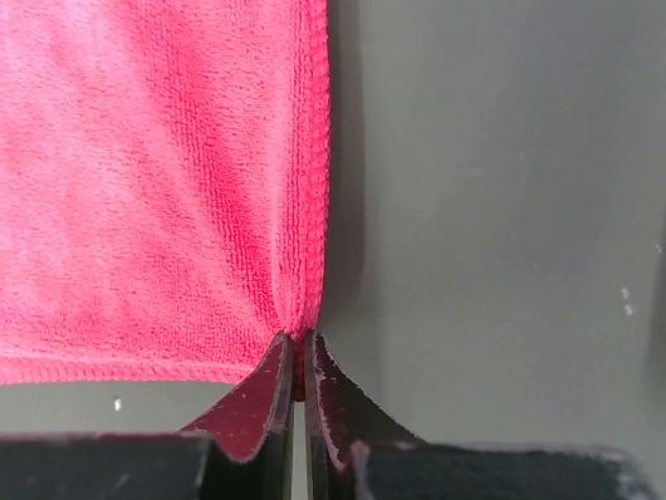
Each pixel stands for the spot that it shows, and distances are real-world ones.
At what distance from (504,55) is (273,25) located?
0.065 meters

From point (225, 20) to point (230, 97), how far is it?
0.021 m

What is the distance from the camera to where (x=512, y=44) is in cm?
13.8

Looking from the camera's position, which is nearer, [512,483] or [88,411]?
[512,483]

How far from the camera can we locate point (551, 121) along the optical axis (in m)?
0.140

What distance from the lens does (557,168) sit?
0.141 meters

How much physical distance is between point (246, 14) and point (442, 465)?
14.2 centimetres

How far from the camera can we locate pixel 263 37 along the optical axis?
0.143 m

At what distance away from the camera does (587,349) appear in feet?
0.487

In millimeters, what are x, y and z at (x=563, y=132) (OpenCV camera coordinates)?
(64, -32, 140)

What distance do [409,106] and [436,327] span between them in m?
0.066

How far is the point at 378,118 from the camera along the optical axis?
0.145 meters

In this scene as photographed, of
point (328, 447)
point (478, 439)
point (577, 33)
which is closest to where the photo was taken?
point (328, 447)

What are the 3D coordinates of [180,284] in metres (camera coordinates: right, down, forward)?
(-0.049, 0.011, 0.155)

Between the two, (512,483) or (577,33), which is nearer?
(512,483)

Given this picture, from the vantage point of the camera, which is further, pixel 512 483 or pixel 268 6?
pixel 268 6

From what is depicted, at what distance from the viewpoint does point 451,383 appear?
0.508 ft

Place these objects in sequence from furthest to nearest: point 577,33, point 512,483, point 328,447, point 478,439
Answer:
point 478,439 → point 577,33 → point 328,447 → point 512,483

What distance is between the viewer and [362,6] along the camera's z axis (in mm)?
141

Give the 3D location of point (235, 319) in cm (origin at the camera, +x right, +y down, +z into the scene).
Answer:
(-3.1, 2.2, 15.4)

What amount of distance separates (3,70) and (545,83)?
0.162 meters

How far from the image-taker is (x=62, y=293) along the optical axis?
0.160m

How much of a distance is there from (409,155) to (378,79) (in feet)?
0.075
